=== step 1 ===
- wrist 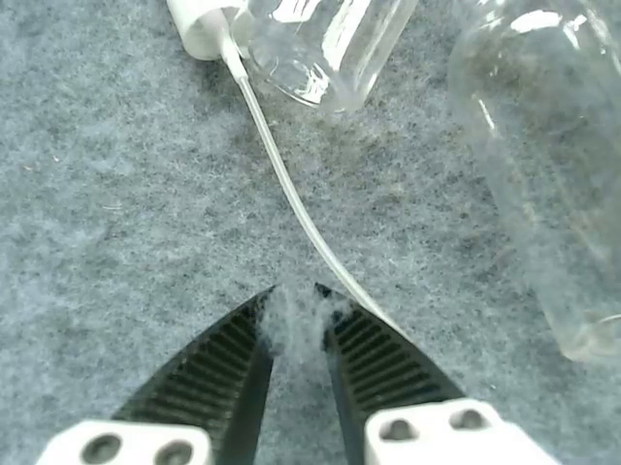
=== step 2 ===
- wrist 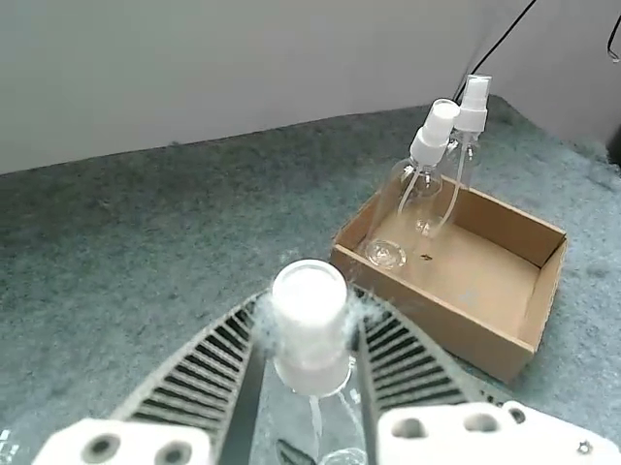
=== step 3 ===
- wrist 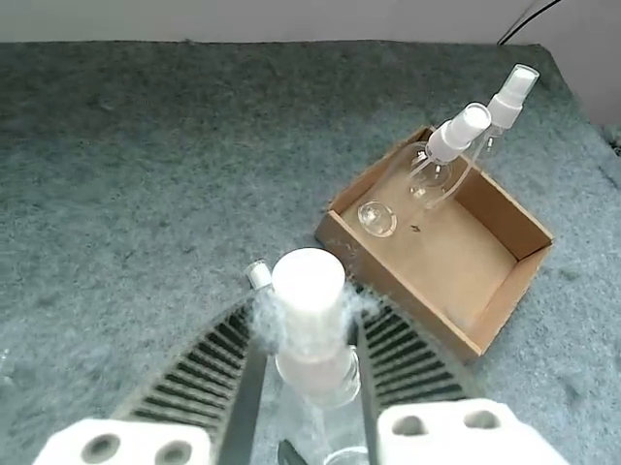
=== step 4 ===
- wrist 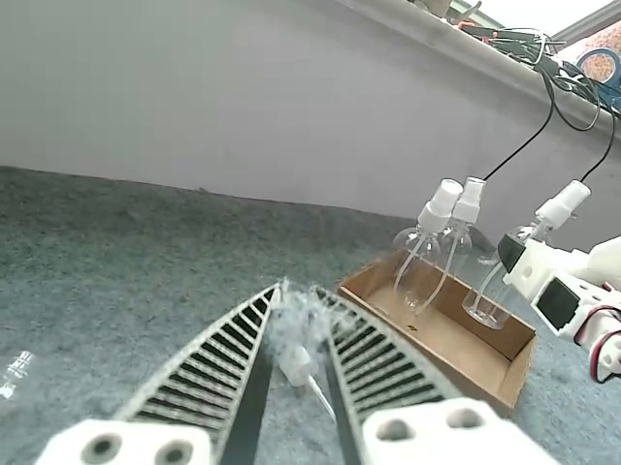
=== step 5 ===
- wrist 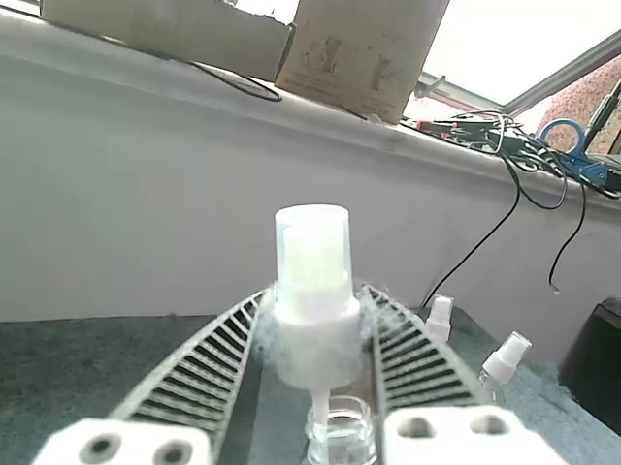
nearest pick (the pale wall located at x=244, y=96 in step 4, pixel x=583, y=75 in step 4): the pale wall located at x=244, y=96 in step 4
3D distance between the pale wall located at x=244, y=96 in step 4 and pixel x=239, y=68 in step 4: 2.9 centimeters
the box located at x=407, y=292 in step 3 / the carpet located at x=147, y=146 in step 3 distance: 23.3 centimeters
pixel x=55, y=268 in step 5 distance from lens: 41.1 centimeters
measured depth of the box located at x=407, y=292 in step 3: 31.3 centimeters
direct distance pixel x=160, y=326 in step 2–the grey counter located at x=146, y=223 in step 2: 10.6 centimeters
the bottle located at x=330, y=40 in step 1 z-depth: 14.5 centimeters
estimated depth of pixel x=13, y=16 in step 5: 30.5 centimeters
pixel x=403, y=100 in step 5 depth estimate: 53.4 centimeters
